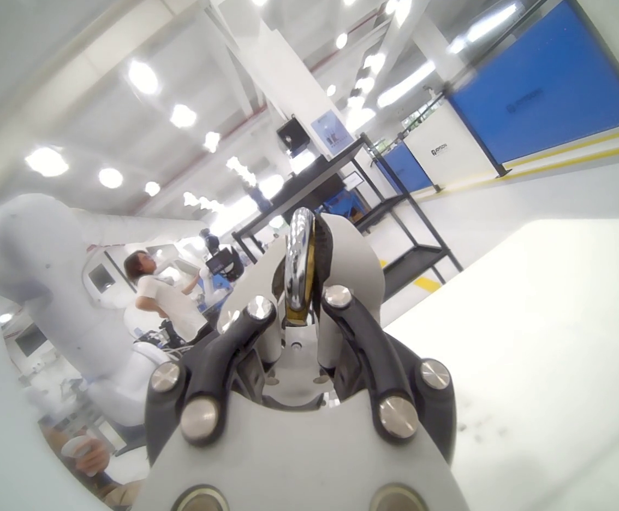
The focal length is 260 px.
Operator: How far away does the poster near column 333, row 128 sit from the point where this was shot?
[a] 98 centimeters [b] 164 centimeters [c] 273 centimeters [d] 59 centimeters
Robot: [c] 273 centimeters
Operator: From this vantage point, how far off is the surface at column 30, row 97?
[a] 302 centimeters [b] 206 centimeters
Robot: [b] 206 centimeters
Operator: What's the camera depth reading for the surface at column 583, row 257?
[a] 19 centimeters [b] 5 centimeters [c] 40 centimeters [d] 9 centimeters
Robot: [c] 40 centimeters
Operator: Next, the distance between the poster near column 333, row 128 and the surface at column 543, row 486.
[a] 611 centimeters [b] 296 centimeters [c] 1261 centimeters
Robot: [b] 296 centimeters
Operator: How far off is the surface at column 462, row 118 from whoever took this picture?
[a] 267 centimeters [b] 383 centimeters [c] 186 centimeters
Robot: [a] 267 centimeters
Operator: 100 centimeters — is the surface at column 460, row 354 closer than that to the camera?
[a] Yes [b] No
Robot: [a] Yes
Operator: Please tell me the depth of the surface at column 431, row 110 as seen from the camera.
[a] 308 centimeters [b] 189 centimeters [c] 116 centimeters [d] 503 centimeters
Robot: [a] 308 centimeters
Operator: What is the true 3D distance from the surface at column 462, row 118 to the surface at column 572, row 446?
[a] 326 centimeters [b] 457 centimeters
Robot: [a] 326 centimeters
